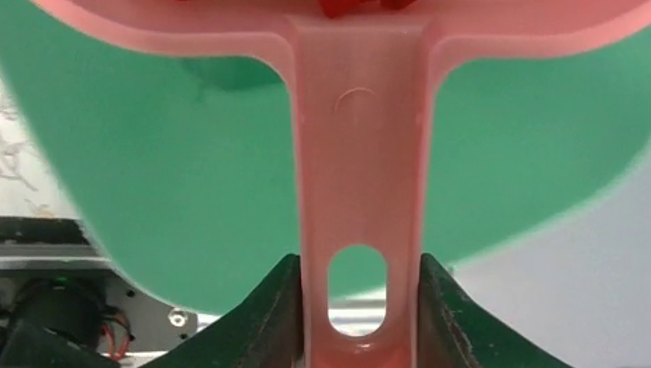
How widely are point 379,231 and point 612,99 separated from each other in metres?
0.15

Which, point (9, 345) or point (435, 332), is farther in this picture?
point (9, 345)

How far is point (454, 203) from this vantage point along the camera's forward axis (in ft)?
0.74

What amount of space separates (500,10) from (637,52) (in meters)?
0.13

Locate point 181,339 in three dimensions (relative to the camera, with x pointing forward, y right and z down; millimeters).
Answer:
(487, -115, 125)

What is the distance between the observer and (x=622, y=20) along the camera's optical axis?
0.10 m

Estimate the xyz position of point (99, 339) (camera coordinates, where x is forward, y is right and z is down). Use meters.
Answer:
(0.446, -0.164, 0.113)

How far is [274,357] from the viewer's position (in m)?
0.09

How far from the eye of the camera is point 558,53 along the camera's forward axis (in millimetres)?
105

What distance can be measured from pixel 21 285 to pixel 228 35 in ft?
1.33

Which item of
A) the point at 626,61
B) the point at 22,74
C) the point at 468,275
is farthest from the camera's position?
the point at 468,275

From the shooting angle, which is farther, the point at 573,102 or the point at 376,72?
the point at 573,102

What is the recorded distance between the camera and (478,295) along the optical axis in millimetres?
474

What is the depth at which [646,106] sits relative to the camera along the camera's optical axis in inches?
8.27

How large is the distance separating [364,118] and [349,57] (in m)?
0.01

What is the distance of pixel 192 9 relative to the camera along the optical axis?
0.12 meters

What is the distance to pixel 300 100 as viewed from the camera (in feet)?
0.36

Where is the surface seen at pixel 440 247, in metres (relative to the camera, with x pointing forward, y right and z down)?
(0.217, 0.042, 0.023)

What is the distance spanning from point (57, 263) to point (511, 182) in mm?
359

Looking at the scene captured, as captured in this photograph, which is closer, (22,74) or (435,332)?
(435,332)

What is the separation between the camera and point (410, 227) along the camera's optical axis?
0.387 feet

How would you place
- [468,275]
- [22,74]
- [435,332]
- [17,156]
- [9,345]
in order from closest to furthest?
[435,332]
[22,74]
[9,345]
[17,156]
[468,275]
